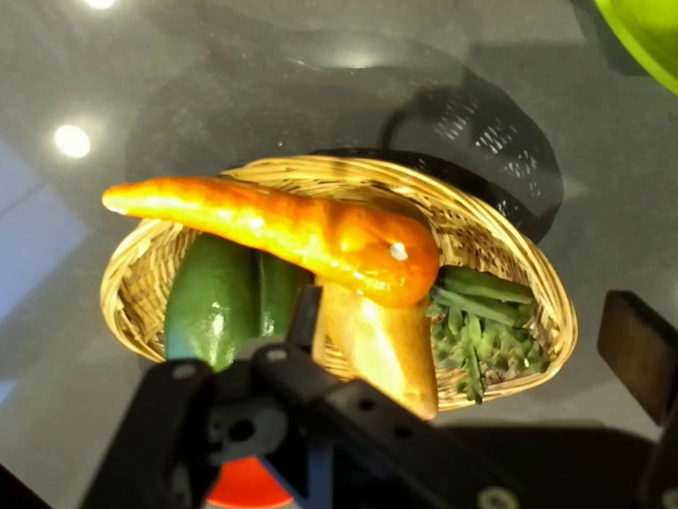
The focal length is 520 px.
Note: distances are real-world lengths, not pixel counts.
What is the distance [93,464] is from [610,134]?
0.575 meters

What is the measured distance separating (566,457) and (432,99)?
7.98 inches

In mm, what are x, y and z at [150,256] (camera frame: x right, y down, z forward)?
(-99, 1, 279)

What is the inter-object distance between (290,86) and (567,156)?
5.74 inches

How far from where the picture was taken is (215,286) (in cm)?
25.5

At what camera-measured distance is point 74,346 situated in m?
0.439

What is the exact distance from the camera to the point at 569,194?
0.270m

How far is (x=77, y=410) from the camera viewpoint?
1.640 ft

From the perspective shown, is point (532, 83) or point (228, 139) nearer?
point (532, 83)

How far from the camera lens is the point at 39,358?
18.13 inches

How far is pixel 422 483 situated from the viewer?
0.234 feet

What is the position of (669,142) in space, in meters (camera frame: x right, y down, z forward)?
(0.161, -0.055, 0.243)

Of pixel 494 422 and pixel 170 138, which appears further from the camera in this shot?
pixel 494 422

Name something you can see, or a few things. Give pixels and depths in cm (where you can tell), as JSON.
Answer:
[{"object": "green pepper", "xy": [210, 297], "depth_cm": 25.4}, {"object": "small wicker basket", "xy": [475, 230]}]

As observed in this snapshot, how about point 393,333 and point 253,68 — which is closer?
point 393,333

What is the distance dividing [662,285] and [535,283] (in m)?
0.120

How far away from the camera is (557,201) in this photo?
0.273 m

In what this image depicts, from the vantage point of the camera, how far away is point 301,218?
212mm
